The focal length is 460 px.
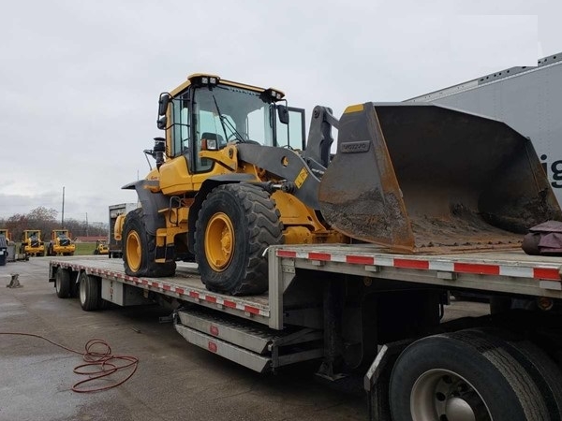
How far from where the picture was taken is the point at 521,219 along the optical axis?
14.5 feet

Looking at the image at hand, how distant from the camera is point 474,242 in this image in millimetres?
3717

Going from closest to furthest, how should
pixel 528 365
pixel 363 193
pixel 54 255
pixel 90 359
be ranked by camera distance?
pixel 528 365 → pixel 363 193 → pixel 90 359 → pixel 54 255

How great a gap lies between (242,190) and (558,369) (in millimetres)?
3337

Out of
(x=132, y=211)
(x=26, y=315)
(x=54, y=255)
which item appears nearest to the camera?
(x=132, y=211)

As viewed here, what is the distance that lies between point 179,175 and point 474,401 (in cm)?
539

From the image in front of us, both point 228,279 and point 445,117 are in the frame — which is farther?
point 228,279

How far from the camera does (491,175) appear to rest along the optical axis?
14.8ft

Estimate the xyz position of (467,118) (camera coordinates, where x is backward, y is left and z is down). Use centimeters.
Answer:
(-410, -165, -82)

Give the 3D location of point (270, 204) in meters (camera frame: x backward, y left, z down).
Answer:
(-5.00, 0.12, -0.07)

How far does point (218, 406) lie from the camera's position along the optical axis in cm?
434

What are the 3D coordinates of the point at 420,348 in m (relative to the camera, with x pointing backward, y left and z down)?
(-2.88, -0.87, 0.86)

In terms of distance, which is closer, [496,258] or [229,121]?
[496,258]

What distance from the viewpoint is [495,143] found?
4363 millimetres

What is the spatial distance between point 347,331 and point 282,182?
210 cm

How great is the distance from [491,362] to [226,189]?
11.2 feet

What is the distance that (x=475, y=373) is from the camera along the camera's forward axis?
2562mm

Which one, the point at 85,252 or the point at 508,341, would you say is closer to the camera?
the point at 508,341

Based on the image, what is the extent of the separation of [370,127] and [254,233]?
1795mm

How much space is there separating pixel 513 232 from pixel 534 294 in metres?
2.25

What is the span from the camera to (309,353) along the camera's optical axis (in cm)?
433

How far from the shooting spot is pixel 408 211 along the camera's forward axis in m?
3.98

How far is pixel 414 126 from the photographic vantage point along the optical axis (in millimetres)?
3823
